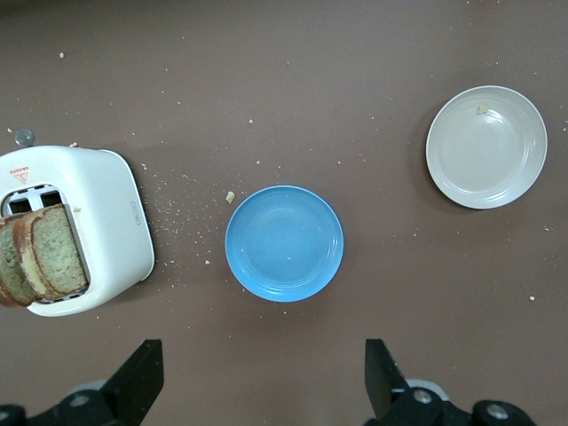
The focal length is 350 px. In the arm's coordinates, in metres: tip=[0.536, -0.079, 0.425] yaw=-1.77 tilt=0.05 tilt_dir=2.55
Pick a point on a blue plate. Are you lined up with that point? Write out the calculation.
Blue plate: pixel (285, 235)
Spot straight below the gripper: (286, 218)
Error right in the image ≈ -0.003 m
Error up in the image ≈ -0.029 m
Image right, in the arm's axes = (cos(yaw), sin(yaw)) = (cos(-1.77), sin(-1.77)) = (-0.198, -0.980)
Image up, in the arm's axes = (-sin(yaw), cos(yaw)) = (0.980, -0.198)
Move = error right × image right + error up × image up = -0.003 × (-0.198, -0.980) + (-0.029) × (0.980, -0.198) = (-0.028, 0.009) m
New position = tip + move = (0.536, -0.079) + (-0.028, 0.009) = (0.508, -0.070) m
Distance to move = √((-0.028)² + 0.009²) = 0.029 m
Lined up (within 0.02 m)? 0.029 ≥ 0.02, so no
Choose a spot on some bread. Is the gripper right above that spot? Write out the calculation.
Bread: pixel (44, 241)
Spot straight below the gripper: (286, 218)
Error right in the image ≈ -0.274 m
Error up in the image ≈ 0.008 m, ignoring height (the point only appears below the landing spot because of the viewpoint)
Image right, in the arm's axes = (cos(yaw), sin(yaw)) = (cos(-1.77), sin(-1.77)) = (-0.198, -0.980)
Image up, in the arm's axes = (-sin(yaw), cos(yaw)) = (0.980, -0.198)
Move = error right × image right + error up × image up = -0.274 × (-0.198, -0.980) + 0.008 × (0.980, -0.198) = (0.062, 0.267) m
New position = tip + move = (0.536, -0.079) + (0.062, 0.267) = (0.598, 0.188) m
Distance to move = √(0.062² + 0.267²) = 0.274 m
Lined up (within 0.02 m)? 0.274 ≥ 0.02, so no
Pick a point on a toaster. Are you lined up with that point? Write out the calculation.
Toaster: pixel (91, 181)
Spot straight below the gripper: (286, 218)
Error right in the image ≈ -0.254 m
Error up in the image ≈ 0.074 m
Image right, in the arm's axes = (cos(yaw), sin(yaw)) = (cos(-1.77), sin(-1.77)) = (-0.198, -0.980)
Image up, in the arm's axes = (-sin(yaw), cos(yaw)) = (0.980, -0.198)
Move = error right × image right + error up × image up = -0.254 × (-0.198, -0.980) + 0.074 × (0.980, -0.198) = (0.123, 0.234) m
New position = tip + move = (0.536, -0.079) + (0.123, 0.234) = (0.659, 0.155) m
Distance to move = √(0.123² + 0.234²) = 0.264 m
Lined up (within 0.02 m)? 0.264 ≥ 0.02, so no
